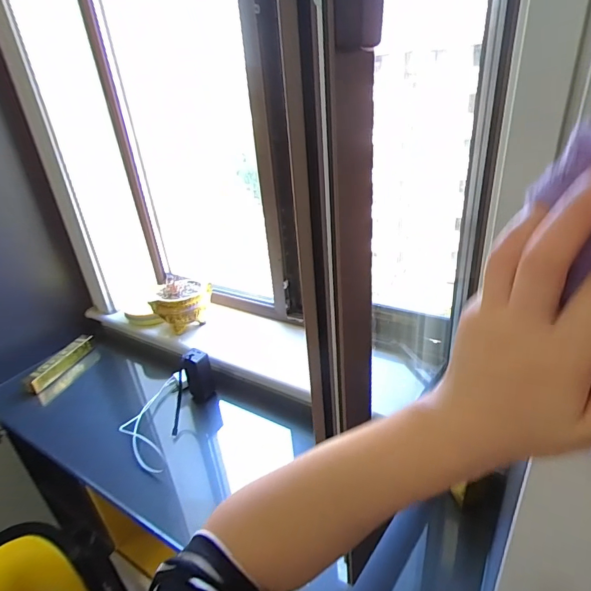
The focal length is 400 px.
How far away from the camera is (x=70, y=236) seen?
1187 millimetres

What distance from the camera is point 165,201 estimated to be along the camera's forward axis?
1.397 metres

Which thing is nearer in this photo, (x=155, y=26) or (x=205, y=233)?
(x=155, y=26)

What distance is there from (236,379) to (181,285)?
1.055ft

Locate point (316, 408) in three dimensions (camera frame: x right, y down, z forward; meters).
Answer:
(0.025, 0.132, 0.467)

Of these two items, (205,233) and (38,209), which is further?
(205,233)

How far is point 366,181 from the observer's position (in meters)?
0.338

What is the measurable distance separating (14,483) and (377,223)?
111.1 centimetres

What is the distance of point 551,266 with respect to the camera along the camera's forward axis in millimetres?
176

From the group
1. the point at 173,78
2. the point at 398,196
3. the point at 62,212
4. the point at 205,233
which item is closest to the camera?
the point at 398,196

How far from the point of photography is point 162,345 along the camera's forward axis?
124.9 centimetres

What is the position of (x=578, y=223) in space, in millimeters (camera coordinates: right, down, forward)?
(119, -30, 168)

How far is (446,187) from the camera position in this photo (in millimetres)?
764

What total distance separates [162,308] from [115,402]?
17.44 inches

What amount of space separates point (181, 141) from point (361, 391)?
1.244 metres

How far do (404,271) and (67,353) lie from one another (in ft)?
2.801

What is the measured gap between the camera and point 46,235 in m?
1.077

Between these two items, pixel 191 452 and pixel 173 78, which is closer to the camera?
pixel 191 452

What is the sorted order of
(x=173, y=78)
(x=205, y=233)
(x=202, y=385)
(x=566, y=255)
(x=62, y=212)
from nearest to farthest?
(x=566, y=255), (x=202, y=385), (x=62, y=212), (x=173, y=78), (x=205, y=233)

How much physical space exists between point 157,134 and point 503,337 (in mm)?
1357

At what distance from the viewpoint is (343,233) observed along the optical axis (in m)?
0.326

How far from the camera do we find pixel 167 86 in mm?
1299

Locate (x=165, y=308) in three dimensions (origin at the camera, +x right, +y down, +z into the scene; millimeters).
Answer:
(-349, 36, 1071)
